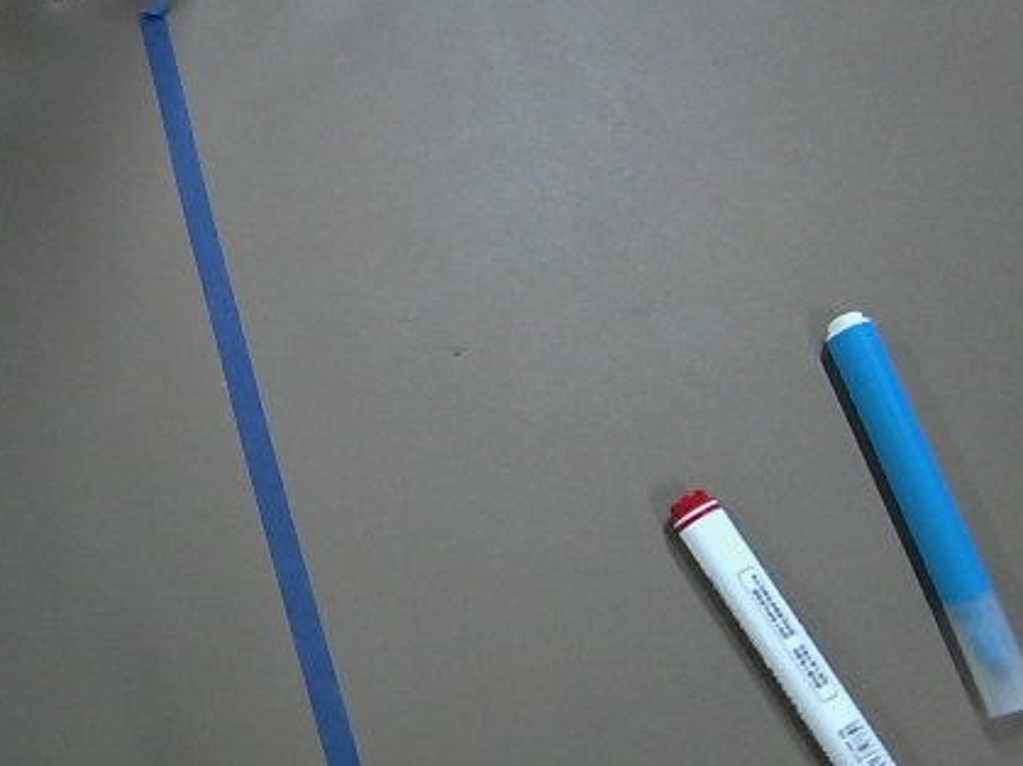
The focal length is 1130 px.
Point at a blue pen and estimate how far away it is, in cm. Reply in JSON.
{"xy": [999, 674], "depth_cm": 33.4}
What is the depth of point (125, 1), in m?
0.437
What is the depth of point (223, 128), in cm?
41.8
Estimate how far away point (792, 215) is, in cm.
39.2
